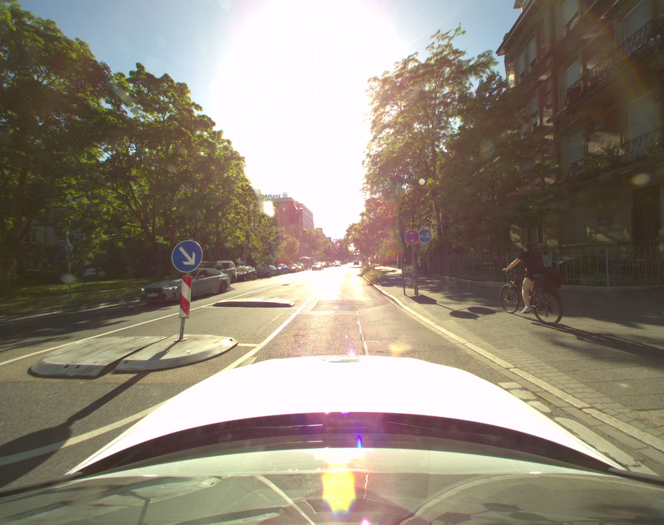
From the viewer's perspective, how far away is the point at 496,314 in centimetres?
609

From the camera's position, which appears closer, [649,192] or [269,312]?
[269,312]

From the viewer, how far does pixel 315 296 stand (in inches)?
439

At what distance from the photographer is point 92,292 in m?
13.6

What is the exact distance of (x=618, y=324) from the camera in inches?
184

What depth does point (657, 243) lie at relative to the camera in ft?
30.3

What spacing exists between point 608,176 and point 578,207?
11.7 feet

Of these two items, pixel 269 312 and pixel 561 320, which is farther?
pixel 269 312

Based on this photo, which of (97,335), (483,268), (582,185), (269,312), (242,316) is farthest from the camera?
(483,268)

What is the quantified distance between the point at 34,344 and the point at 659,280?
16573 mm

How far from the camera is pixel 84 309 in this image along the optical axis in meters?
10.3

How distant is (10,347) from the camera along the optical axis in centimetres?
479

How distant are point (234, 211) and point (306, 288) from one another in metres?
12.1

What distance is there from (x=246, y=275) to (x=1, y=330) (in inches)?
708

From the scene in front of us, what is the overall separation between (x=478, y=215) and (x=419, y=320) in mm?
9009

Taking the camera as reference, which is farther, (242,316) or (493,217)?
(493,217)

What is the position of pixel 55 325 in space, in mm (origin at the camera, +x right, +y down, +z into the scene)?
(-7876, 1776, 6973)

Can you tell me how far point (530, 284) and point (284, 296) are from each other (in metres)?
8.93

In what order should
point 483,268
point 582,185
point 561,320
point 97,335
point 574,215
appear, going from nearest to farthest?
point 561,320 < point 97,335 < point 582,185 < point 574,215 < point 483,268

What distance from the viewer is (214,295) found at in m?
12.7

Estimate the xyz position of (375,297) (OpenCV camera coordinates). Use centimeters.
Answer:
(167, 154, 1057)

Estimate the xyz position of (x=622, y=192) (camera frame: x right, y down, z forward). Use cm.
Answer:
(1192, -283, 1035)

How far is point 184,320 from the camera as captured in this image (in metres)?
6.76
